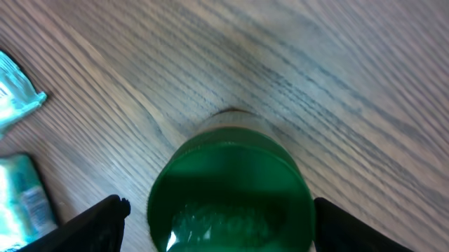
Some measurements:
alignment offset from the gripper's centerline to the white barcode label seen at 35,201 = Left: 14.5 centimetres / down: 5.6 centimetres.
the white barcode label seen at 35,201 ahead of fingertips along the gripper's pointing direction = 6.1 centimetres.
